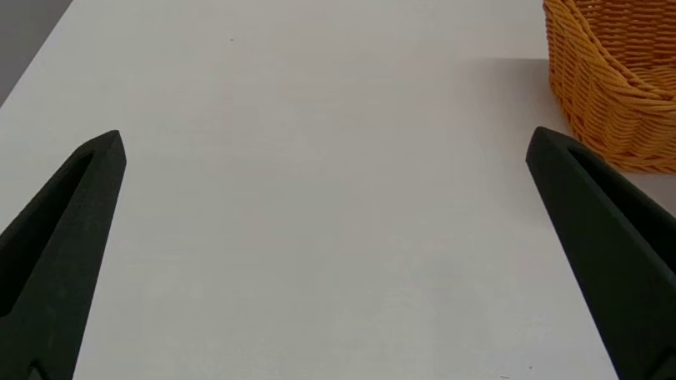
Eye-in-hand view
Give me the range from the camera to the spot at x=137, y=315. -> Approx. 30.1 centimeters.
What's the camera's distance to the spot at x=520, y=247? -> Approx. 36.3 centimeters.
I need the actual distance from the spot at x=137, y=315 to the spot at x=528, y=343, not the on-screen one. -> Approx. 22.2 centimeters.
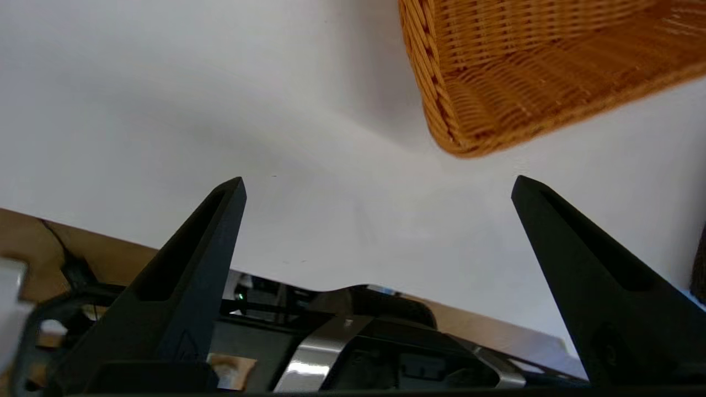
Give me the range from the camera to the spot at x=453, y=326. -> Approx. 43.6 centimeters.
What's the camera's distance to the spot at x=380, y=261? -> Approx. 35.6 centimeters.
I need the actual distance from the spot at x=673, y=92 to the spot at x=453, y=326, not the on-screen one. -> Approx. 34.8 centimeters.
